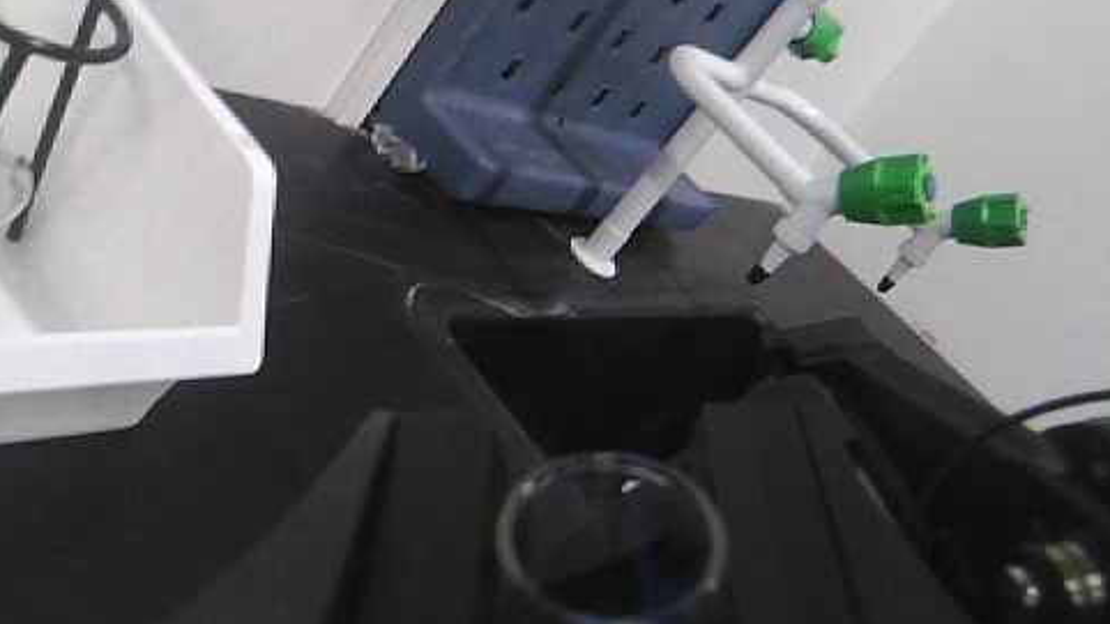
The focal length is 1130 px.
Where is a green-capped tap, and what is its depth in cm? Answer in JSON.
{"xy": [885, 189], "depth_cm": 63.9}
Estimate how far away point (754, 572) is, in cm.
8.9
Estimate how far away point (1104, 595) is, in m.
0.198
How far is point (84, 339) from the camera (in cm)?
36.1
